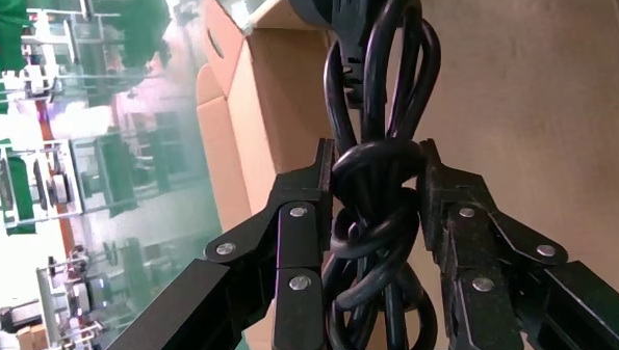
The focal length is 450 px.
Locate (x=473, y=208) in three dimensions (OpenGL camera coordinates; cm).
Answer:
(4.5, -0.9, -12.0)

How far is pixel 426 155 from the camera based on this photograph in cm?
14.7

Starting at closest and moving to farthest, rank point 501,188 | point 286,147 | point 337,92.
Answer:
point 337,92 → point 501,188 → point 286,147

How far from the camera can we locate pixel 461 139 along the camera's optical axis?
21.4 cm

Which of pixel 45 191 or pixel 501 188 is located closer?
pixel 501 188

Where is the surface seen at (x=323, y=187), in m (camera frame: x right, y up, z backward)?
(0.004, -0.004, -0.134)

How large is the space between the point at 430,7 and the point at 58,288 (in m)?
4.635

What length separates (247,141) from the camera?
1.351ft

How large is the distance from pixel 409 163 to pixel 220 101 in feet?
1.115

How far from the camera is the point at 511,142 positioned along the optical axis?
19.2 cm

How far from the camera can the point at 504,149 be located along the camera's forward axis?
196 millimetres

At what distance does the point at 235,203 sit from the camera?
1.498ft

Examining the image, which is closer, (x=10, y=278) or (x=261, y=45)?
(x=261, y=45)

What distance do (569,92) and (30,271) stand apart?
490.2 cm

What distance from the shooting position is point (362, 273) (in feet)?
0.500

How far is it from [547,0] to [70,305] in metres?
4.697

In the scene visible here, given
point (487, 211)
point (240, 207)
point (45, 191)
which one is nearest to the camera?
point (487, 211)

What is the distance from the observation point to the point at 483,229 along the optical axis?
0.112m

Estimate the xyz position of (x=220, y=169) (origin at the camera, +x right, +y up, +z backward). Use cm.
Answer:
(-8.9, 0.6, -46.8)

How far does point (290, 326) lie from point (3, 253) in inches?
195.37

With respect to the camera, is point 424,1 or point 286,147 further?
point 286,147

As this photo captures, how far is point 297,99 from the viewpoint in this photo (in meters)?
0.279

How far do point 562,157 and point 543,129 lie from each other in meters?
0.014
